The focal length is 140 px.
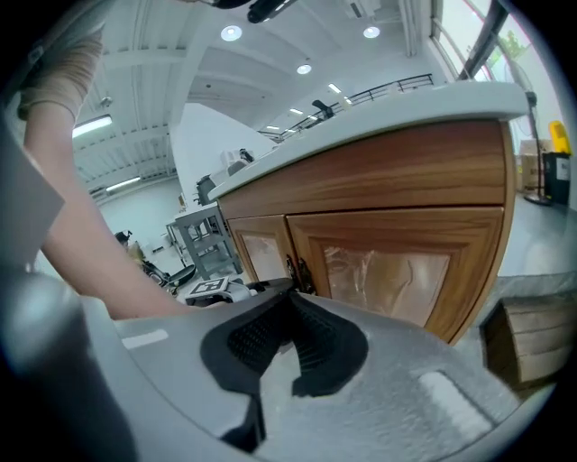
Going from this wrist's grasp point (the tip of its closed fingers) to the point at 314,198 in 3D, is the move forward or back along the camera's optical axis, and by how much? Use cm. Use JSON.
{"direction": "forward", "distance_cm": 6.2}

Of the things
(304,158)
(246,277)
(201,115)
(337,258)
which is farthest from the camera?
(201,115)

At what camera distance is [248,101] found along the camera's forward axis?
4.611 metres

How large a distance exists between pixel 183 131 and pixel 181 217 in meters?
2.501

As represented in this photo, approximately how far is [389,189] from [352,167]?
0.138ft

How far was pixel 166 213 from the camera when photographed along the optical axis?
368.0cm

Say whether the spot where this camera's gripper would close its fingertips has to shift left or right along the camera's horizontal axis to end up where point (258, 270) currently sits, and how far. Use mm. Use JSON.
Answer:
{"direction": "left", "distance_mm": 86}

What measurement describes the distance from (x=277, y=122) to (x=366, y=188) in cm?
825.4

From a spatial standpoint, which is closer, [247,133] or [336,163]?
[336,163]

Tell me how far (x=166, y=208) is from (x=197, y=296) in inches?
211.95

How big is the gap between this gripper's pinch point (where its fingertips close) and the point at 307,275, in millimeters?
140

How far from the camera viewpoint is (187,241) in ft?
3.097

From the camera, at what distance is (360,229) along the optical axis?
147 mm

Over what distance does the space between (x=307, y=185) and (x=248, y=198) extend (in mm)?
143

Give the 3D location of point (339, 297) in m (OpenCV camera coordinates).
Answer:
(0.086, 0.122, 0.212)

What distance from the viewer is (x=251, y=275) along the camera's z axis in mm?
450

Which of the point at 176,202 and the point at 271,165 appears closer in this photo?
the point at 271,165

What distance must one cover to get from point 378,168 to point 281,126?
817.8 centimetres

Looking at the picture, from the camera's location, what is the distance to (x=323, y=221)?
0.575ft

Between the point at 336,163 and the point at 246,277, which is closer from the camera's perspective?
the point at 336,163

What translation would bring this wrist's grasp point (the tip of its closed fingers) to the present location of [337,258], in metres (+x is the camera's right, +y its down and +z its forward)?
(0.075, -0.008, 0.078)

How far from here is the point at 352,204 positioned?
0.141 meters

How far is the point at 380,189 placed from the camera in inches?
4.57

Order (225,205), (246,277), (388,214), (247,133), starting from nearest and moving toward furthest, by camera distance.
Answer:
(388,214) → (225,205) → (246,277) → (247,133)

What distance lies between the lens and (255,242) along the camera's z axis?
0.327 metres

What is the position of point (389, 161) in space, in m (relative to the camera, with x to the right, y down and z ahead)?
(0.090, -0.058, 0.101)

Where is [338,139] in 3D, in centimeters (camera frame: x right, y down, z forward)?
(4.5, -8.1, 11.0)
